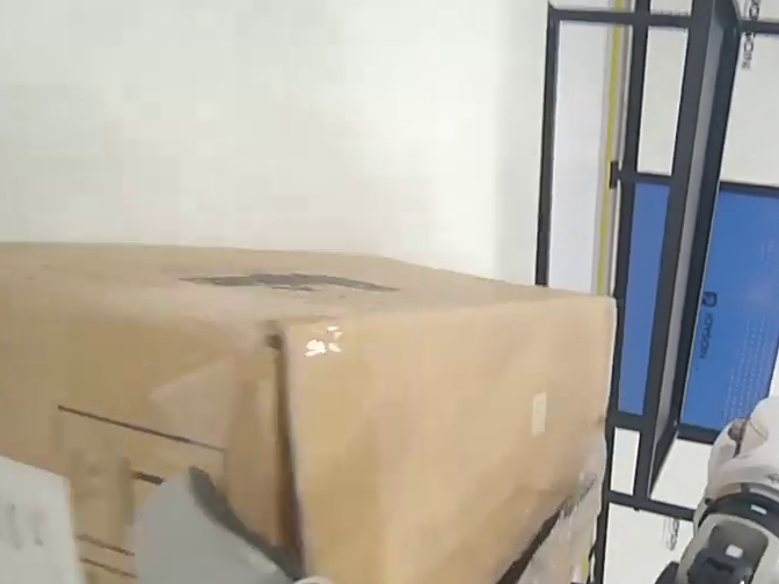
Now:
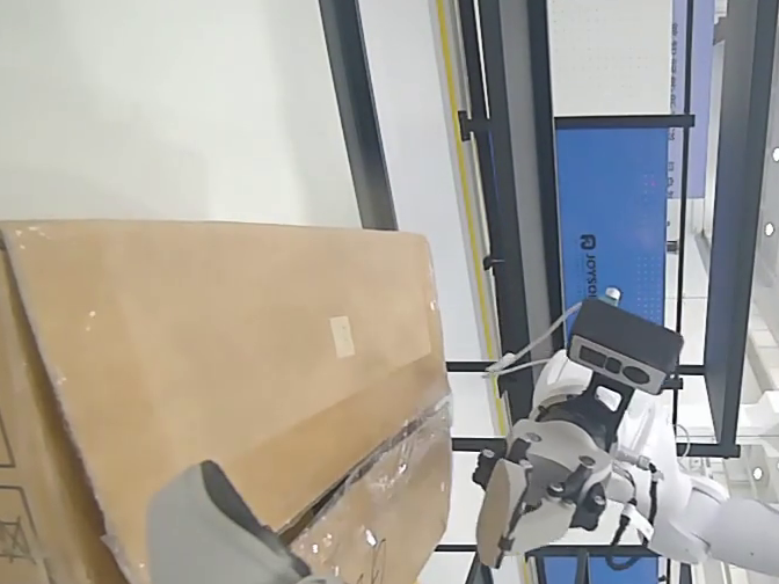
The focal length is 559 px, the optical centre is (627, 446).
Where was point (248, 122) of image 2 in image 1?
[471, 176]
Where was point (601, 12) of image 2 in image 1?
[765, 87]
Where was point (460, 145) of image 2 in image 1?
[607, 191]
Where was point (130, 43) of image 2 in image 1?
[397, 98]
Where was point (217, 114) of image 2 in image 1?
[450, 168]
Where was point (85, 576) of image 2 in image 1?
out of view
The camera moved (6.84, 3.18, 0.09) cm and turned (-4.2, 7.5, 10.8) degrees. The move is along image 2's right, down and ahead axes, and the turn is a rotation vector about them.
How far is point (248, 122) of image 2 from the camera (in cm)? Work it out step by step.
Same point in image 1: (471, 176)
Lens distortion: too large to triangulate
Depth by eye ≈ 43.0 cm
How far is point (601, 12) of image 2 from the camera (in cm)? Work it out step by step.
Same point in image 1: (765, 87)
Lens distortion: too large to triangulate
Depth by eye ≈ 248.7 cm
